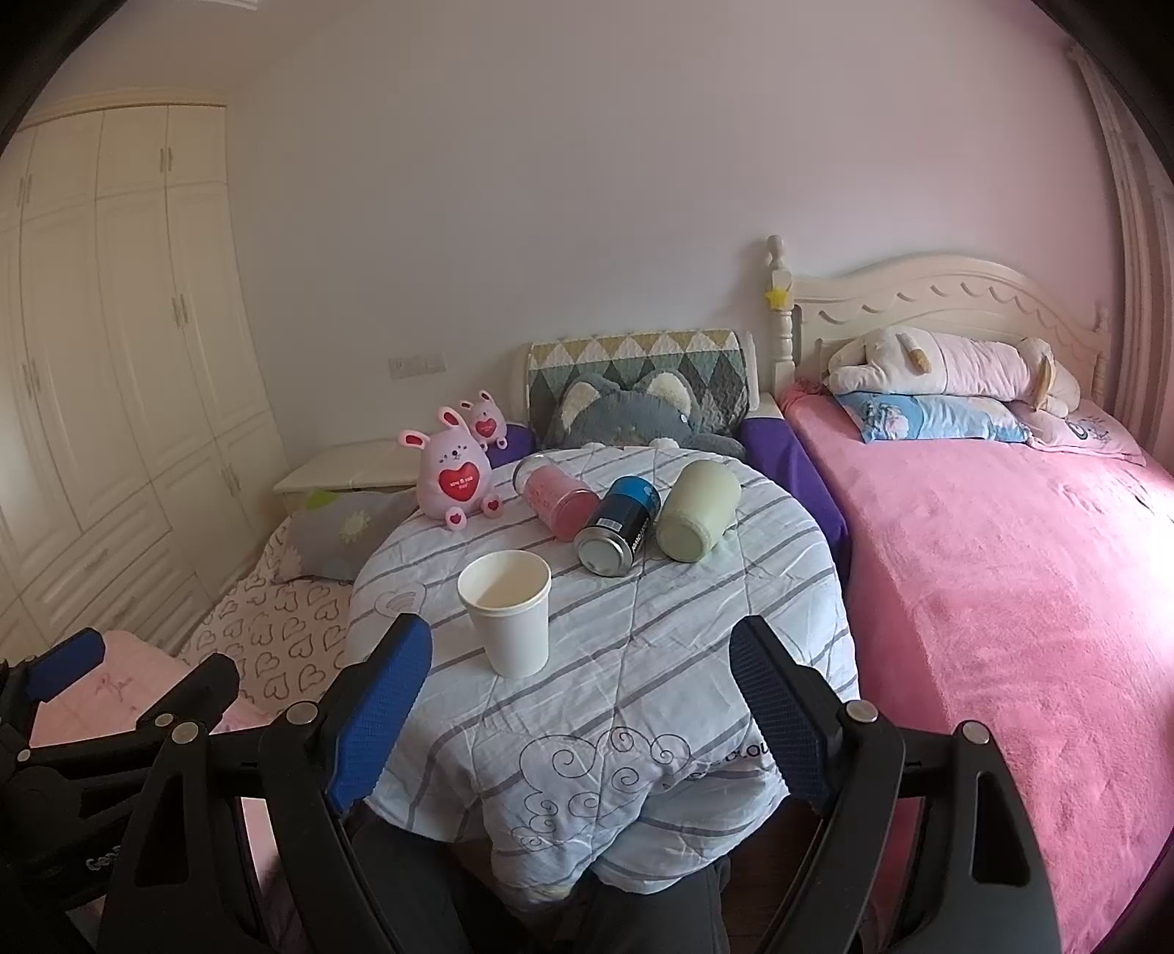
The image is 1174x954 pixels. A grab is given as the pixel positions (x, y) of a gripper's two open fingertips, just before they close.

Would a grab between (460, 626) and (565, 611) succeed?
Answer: Yes

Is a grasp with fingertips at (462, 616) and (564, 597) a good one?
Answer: Yes

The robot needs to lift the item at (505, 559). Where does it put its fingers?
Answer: [[459, 622], [564, 592]]

